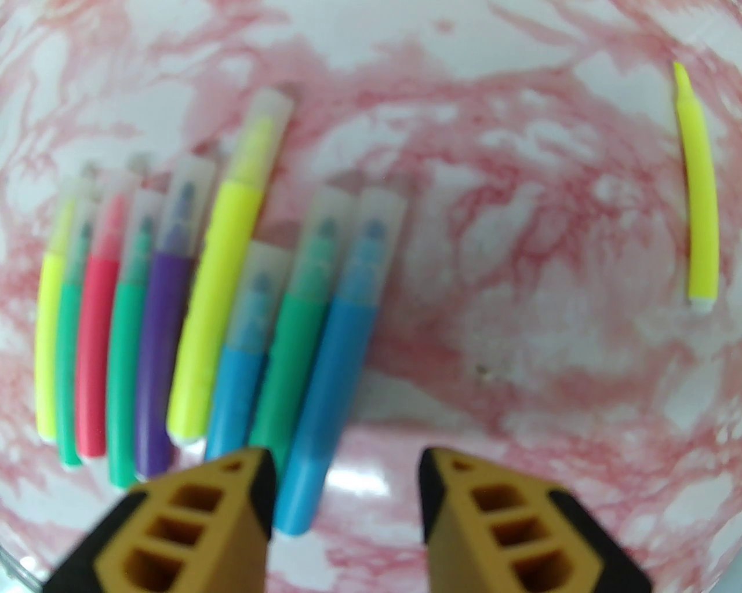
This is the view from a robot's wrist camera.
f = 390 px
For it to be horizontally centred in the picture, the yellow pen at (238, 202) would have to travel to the right.
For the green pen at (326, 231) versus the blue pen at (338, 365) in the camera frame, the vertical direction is up.
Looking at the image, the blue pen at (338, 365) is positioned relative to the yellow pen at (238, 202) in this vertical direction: down.
